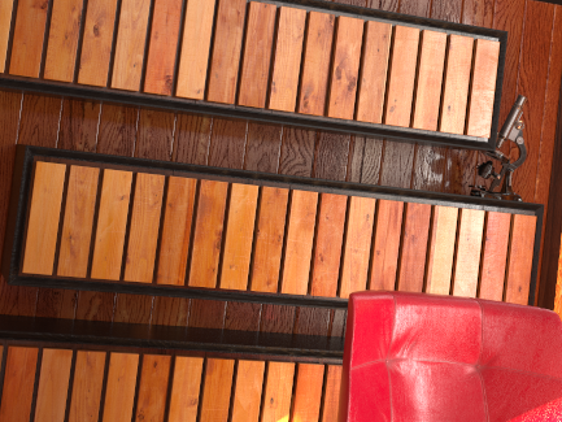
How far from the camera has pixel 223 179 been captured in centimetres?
342

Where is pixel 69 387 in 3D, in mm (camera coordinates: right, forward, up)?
(-595, 3336, -494)

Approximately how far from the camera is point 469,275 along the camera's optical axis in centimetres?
365

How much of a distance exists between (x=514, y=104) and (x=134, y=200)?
1.32 metres

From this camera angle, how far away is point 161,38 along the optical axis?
3.31 meters

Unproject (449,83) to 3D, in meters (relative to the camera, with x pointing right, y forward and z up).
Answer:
(0.53, 3.58, 0.40)

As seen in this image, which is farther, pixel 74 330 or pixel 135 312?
pixel 135 312

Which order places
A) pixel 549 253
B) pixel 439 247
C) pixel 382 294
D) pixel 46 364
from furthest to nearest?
1. pixel 549 253
2. pixel 439 247
3. pixel 46 364
4. pixel 382 294

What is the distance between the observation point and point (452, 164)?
3953 mm

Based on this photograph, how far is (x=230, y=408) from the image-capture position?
348cm

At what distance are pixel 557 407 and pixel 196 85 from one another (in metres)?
1.37

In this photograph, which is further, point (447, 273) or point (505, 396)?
point (447, 273)

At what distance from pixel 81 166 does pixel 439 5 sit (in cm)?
140

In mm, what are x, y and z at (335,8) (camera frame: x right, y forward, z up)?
(167, 3486, 620)

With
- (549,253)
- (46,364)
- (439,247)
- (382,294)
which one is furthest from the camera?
(549,253)

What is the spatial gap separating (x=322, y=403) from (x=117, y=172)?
948 millimetres

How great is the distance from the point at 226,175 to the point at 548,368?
1.15m

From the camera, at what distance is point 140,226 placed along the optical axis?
3331 millimetres

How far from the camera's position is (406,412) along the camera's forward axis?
2.76 metres

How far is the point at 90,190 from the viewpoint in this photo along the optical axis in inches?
129

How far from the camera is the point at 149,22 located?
10.9 ft

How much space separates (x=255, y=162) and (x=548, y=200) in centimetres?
109

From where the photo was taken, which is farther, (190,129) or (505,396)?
(190,129)
